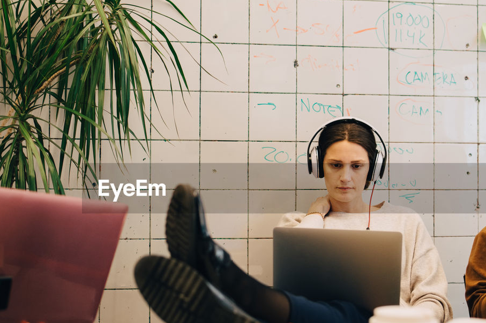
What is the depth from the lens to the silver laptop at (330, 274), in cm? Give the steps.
Opposite edges: (273, 268), (401, 272)
Physical span parallel to the image plane ≈ 31.8 cm
Apparent span = sqrt((401 - 273)^2 + (272 - 268)^2) = 128 px
Focal length ≈ 470 px
Depth = focal length * physical span / apparent span = 470 * 31.8 / 128 = 116.8 cm
